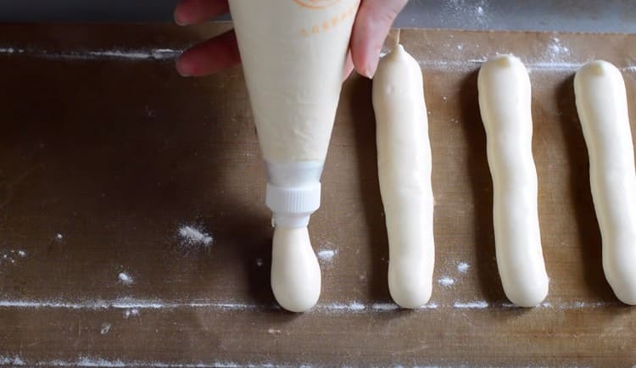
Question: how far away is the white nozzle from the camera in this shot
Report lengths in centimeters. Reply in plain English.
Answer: Seen from the camera, the white nozzle lies at a depth of 46.4cm.

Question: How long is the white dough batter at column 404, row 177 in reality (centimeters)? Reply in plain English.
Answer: Along its longest axis, the white dough batter at column 404, row 177 measures 12.6cm.

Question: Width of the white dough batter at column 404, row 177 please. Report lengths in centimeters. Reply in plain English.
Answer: For the white dough batter at column 404, row 177, the width is 2.3cm.

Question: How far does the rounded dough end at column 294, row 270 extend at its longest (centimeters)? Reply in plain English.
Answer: In the real world, the longest dimension of the rounded dough end at column 294, row 270 is about 3.9cm.

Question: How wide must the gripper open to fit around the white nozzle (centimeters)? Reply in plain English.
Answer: From the image, the width of the white nozzle is estimated at 2.4cm.

